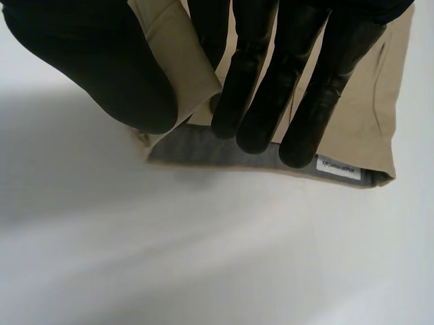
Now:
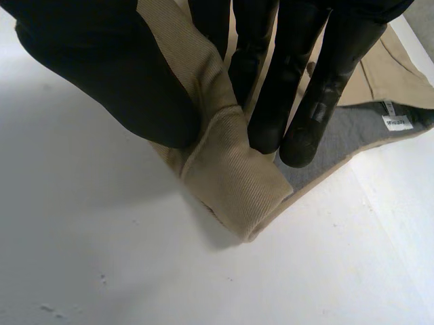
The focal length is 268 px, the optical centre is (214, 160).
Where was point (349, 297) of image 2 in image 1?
[256, 237]
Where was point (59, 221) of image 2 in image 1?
[94, 148]
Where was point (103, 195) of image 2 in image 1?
[117, 140]
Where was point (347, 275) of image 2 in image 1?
[261, 224]
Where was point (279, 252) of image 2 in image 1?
[214, 196]
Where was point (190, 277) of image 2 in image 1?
[154, 193]
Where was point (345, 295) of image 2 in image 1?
[254, 235]
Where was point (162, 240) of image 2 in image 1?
[143, 170]
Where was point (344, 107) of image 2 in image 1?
hidden
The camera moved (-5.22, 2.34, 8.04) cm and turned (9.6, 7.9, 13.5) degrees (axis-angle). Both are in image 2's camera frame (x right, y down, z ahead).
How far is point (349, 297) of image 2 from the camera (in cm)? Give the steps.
Match in image 1: (256, 237)
Lens distortion: small
Without the rotation = (256, 237) rotated by (-9.6, -7.9, -13.5) degrees = (243, 278)
Shift in x = 243 − 349 = -106 px
Pixels from centre = 243 − 214 = 29 px
Depth = (focal length × move right − pixels from centre × move ahead) ÷ shift = (268 × (-5.22) − 29 × 8.04) ÷ (-106) = (-1398.96 − 233.16) ÷ (-106) = -1632.12 ÷ (-106) = 15.4 cm
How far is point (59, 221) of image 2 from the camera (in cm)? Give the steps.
Match in image 1: (94, 148)
Lens distortion: small
Without the rotation = (94, 148) rotated by (-9.6, -7.9, -13.5) degrees = (50, 229)
Shift in x = 50 − 59 = -9 px, too small to triangulate
Depth ≈ 9.3 cm
